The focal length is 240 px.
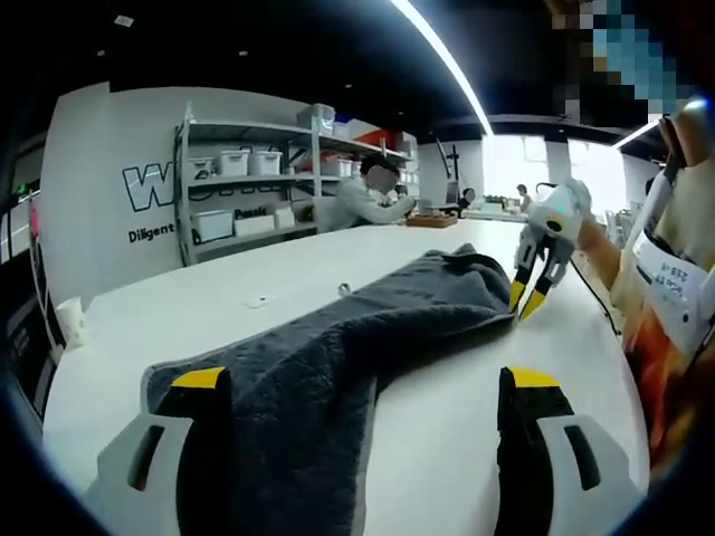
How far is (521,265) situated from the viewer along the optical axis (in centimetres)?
28.2

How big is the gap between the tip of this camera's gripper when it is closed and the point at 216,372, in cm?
7.6

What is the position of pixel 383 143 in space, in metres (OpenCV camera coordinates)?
(0.372, -2.119, 3.653)

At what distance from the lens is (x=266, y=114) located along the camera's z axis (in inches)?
99.27

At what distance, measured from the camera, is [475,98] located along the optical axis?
9.250 feet

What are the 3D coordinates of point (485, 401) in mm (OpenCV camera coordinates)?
(108, 117, 162)

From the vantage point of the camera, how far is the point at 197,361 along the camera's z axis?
0.222 m

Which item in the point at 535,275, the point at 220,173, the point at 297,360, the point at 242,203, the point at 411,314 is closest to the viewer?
the point at 297,360

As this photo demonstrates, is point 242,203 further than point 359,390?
Yes

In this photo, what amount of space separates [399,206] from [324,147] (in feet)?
7.641

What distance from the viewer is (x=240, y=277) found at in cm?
56.6

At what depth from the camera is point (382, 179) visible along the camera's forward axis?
1.642m

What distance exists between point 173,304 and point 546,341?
2.194ft

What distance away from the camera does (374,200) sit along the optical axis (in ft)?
5.245

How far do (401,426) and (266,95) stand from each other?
3624mm

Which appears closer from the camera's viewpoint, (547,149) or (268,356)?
(268,356)

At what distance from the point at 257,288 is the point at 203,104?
2.874m

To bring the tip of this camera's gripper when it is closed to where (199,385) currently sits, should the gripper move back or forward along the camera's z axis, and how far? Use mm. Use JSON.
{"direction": "back", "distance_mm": 50}

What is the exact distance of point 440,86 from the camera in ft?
9.737

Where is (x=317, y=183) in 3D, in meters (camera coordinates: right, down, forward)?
(-0.502, -0.952, 2.548)

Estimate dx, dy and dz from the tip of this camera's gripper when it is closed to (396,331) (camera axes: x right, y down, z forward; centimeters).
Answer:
(3.4, 0.8, 8.5)

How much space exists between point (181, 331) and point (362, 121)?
500.5cm

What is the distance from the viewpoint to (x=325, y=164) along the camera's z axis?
3.132 m

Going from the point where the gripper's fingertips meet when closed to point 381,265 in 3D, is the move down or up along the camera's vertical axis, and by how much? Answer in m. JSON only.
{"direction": "up", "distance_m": 0.056}

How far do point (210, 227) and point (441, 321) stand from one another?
7.546 feet

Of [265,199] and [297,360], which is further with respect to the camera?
[265,199]

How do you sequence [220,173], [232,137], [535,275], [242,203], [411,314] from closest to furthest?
[411,314], [535,275], [220,173], [232,137], [242,203]
